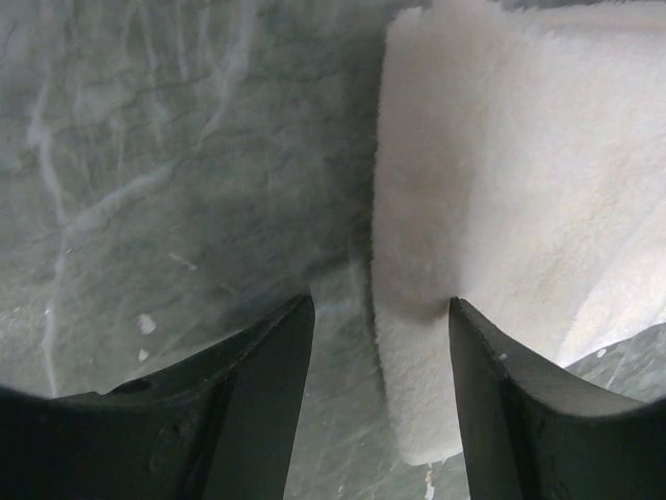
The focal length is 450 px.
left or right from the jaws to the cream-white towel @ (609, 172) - right
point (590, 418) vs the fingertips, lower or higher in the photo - lower
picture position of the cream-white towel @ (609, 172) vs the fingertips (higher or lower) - higher
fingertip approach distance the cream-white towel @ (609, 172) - 4.1 centimetres
